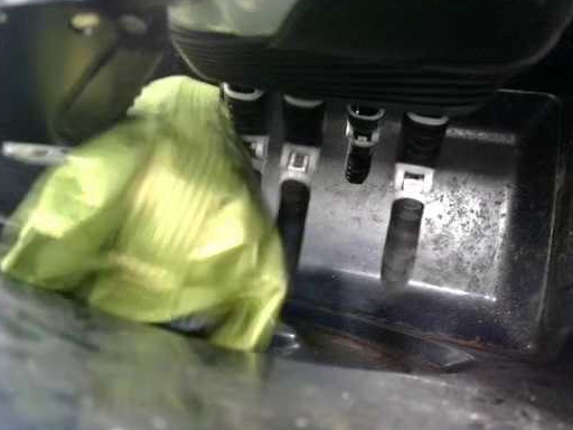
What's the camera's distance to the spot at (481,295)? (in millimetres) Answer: 262 millimetres
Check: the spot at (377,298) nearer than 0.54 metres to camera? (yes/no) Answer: Yes
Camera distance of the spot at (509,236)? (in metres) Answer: 0.262 metres
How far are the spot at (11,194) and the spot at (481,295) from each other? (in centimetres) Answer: 31.3 centimetres
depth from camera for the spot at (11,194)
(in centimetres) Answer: 23.3 centimetres
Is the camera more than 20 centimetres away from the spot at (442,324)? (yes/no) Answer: Yes
